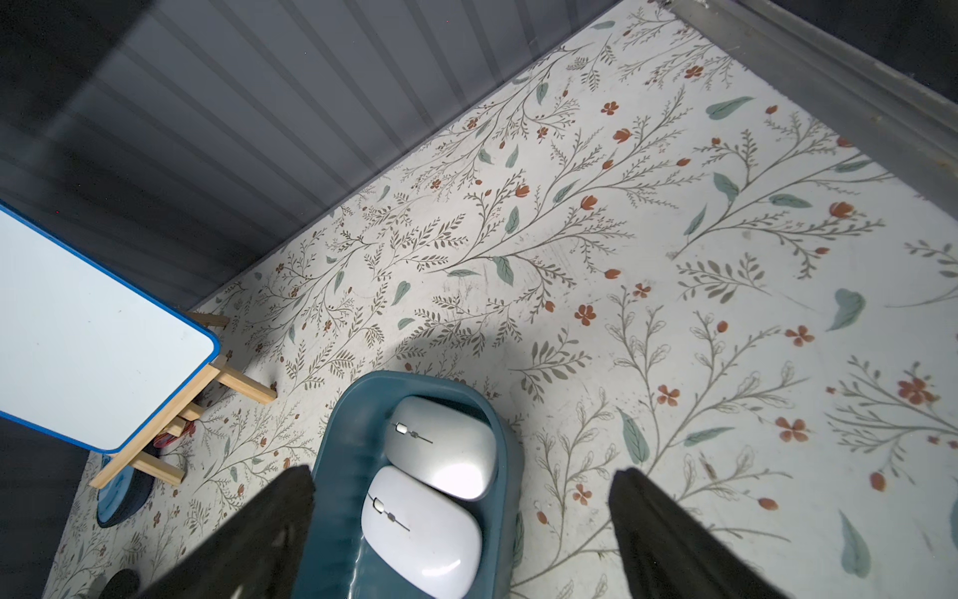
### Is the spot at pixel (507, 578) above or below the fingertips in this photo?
The spot at pixel (507, 578) appears below the fingertips in the photo.

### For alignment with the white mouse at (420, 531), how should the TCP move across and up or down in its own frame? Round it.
It's 3cm left and 17cm down.

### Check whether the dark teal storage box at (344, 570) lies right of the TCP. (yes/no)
no

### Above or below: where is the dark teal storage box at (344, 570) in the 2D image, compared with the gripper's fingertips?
In the 2D image, the dark teal storage box at (344, 570) is below the gripper's fingertips.

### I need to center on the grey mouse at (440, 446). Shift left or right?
left

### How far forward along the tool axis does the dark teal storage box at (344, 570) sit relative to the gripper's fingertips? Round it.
10cm ahead.

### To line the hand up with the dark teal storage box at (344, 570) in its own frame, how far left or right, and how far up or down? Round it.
It's 10cm left and 24cm down.

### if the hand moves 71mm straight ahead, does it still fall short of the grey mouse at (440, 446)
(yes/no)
yes

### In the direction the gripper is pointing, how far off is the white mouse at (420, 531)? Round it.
Still 9cm.

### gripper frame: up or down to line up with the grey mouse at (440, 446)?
Move down.

